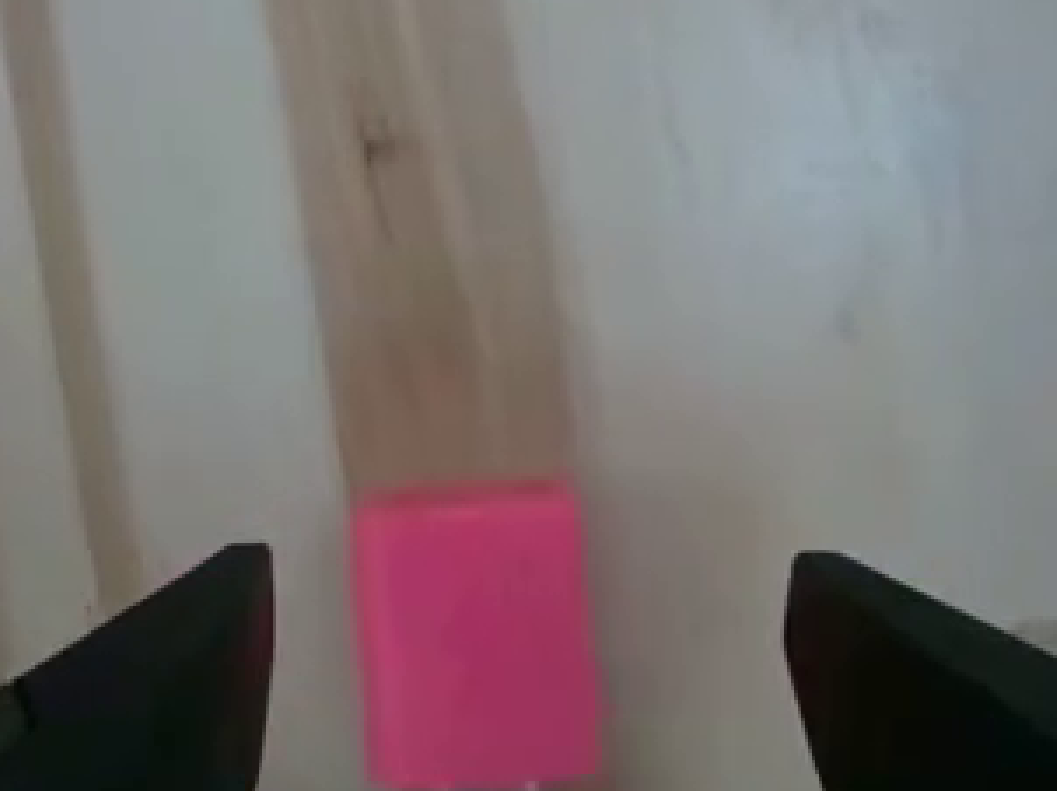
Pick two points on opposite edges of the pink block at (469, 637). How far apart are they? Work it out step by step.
Physical span ≈ 3.1 cm
Edge pixels: (359, 647), (589, 627)
Span in the image = √((589 − 359)² + (647 − 627)²) = 231 px
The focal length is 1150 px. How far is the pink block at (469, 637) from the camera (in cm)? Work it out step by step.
Depth = focal length × physical span ÷ span in the image = 1150 × 3.1 ÷ 231 = 15.4 cm
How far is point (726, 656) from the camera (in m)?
0.182
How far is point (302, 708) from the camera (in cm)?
18.5
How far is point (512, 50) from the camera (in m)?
0.181
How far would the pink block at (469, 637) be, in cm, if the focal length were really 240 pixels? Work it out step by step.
Depth = focal length × physical span ÷ span in the image = 240 × 3.1 ÷ 231 = 3.2 cm
